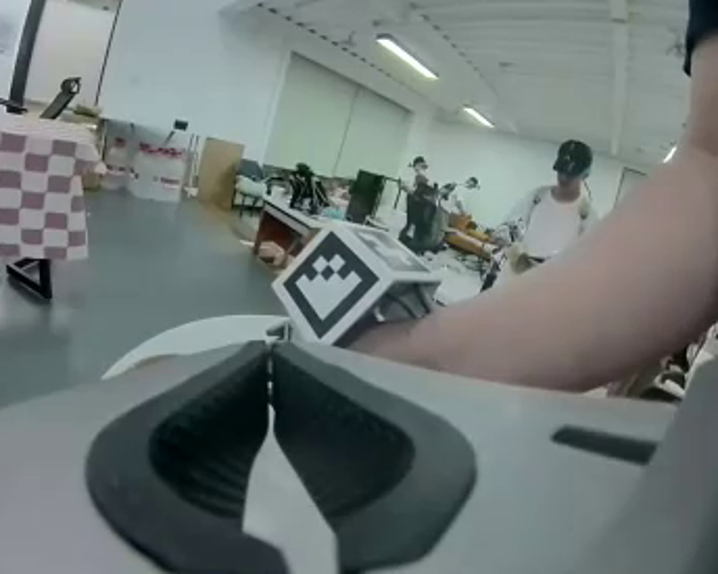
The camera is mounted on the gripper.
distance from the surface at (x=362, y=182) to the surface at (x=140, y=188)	150.9 in
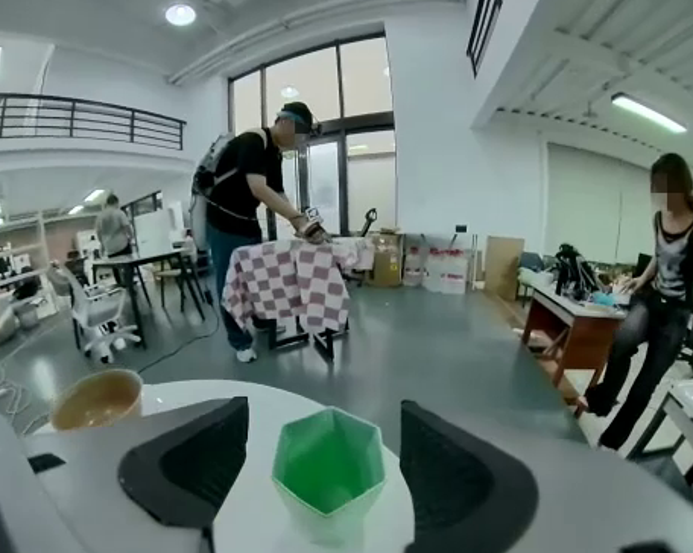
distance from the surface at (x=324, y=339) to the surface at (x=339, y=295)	23.8 in
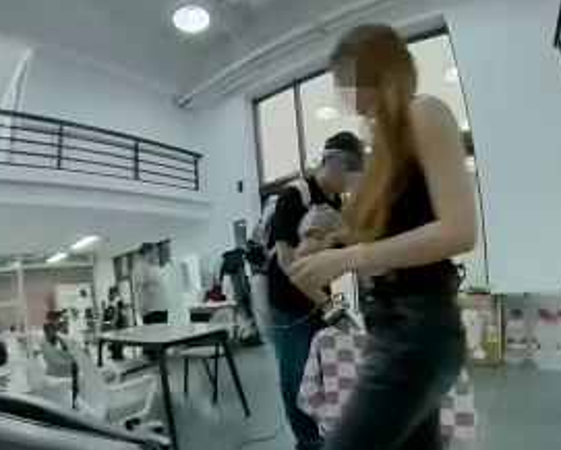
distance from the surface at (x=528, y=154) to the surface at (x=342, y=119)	103.2 in
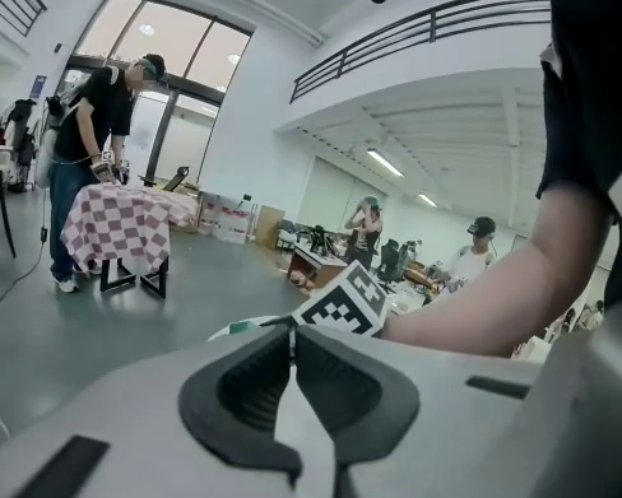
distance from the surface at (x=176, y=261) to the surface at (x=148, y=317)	38.4 in
